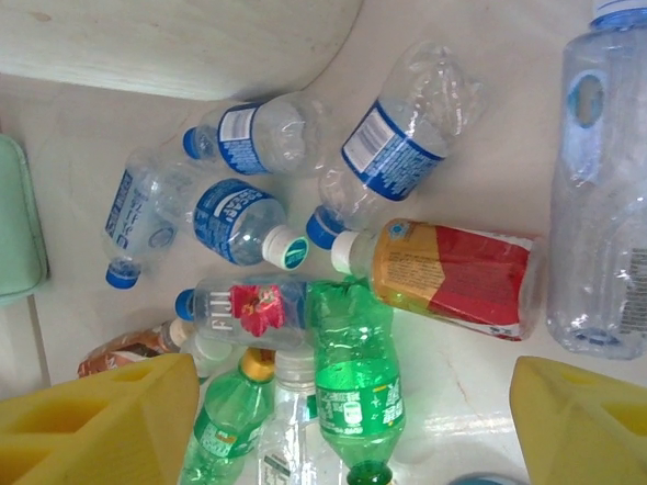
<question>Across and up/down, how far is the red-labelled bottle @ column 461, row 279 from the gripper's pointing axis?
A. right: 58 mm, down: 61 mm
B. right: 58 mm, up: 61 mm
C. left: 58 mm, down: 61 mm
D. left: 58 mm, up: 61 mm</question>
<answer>A.</answer>
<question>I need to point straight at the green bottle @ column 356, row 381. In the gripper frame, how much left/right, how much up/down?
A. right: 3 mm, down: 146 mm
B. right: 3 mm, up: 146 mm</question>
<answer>A.</answer>
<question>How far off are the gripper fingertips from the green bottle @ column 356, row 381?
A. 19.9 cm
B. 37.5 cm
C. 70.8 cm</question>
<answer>A.</answer>
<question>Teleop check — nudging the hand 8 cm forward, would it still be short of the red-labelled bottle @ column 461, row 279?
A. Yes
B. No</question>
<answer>A.</answer>
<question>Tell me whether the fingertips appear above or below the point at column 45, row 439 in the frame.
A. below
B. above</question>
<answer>B.</answer>
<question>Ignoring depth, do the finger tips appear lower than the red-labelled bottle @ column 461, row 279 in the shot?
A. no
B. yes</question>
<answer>B.</answer>
